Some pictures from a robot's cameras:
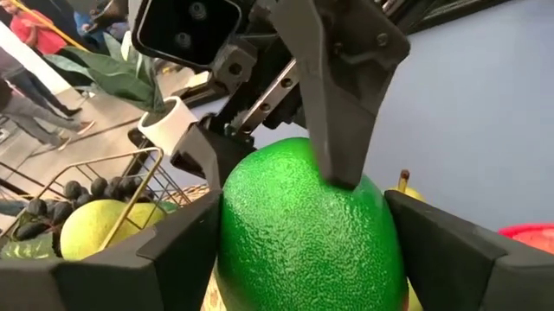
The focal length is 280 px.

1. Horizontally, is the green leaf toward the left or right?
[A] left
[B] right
A
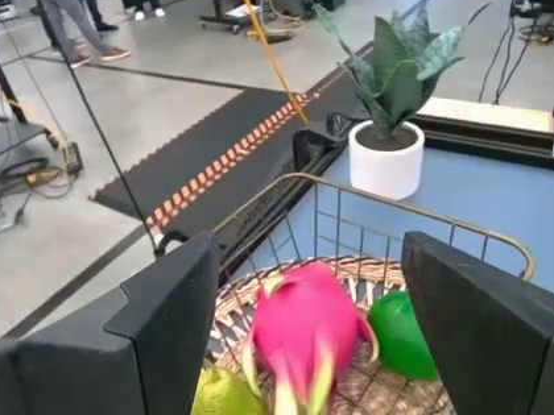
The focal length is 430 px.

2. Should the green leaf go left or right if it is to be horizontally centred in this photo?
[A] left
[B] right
A
